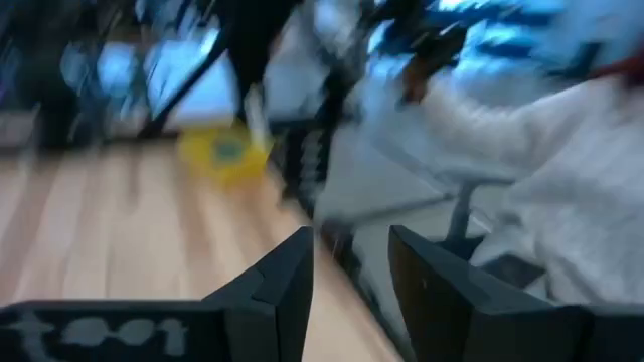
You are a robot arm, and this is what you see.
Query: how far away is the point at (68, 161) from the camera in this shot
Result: The depth is 22.7 in.
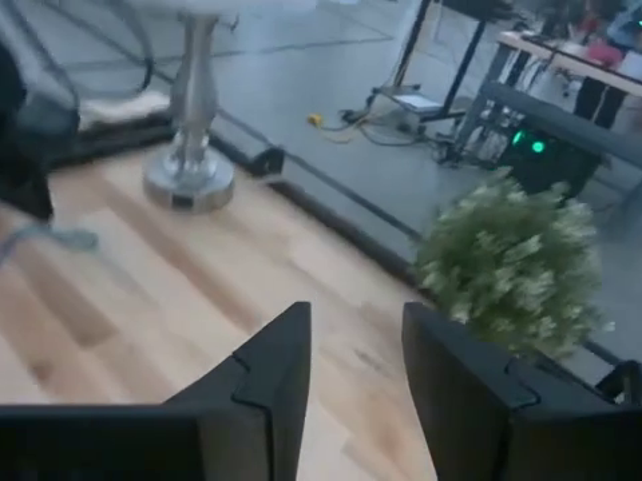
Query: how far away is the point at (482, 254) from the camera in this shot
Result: The depth is 15.4 in.
